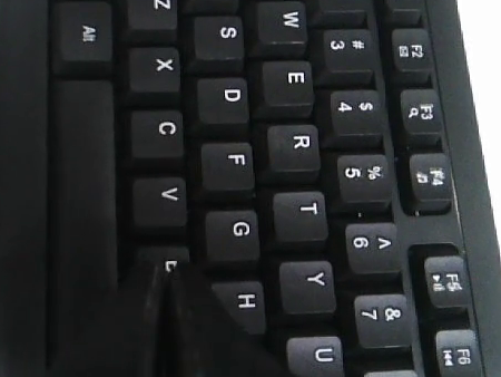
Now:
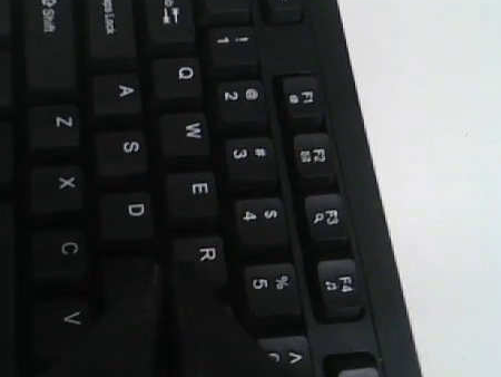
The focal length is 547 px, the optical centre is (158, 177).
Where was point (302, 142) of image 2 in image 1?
[400, 36]
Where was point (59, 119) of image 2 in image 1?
[157, 1]
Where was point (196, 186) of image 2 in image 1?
[292, 75]
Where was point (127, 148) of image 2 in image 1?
[224, 34]
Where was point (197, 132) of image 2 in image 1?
[295, 21]
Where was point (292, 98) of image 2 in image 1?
out of view
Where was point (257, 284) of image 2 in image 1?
[350, 173]
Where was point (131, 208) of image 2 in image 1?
[228, 93]
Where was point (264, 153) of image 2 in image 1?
[361, 45]
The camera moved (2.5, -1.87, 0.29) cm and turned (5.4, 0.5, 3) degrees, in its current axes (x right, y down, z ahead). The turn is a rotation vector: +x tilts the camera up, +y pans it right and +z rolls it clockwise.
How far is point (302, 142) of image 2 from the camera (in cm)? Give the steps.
Same point in image 1: (400, 36)
Lens distortion: small
With the camera's turn undone = (400, 36) rotated by (-5.4, -0.5, -3) degrees = (383, 78)
Parallax in x = 383 − 302 = 81 px
Pixels from centre = 383 − 158 = 225 px
Depth = (focal length × move right − pixels from centre × move ahead) / parallax = (547 × 2.5 − 225 × 0.29) / 81 = (1367.5 − 65.25) / 81 = 1302.25 / 81 = 16.1 cm
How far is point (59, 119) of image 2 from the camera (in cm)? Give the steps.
Same point in image 1: (157, 1)
Lens distortion: small
With the camera's turn undone = (157, 1) rotated by (-5.4, -0.5, -3) degrees = (145, 57)
Parallax in x = 145 − 59 = 86 px
Pixels from centre = 145 − 158 = -13 px
Depth = (focal length × move right − pixels from centre × move ahead) / parallax = (547 × 2.5 − (-13) × 0.29) / 86 = (1367.5 − (-3.77)) / 86 = 1371.27 / 86 = 15.9 cm
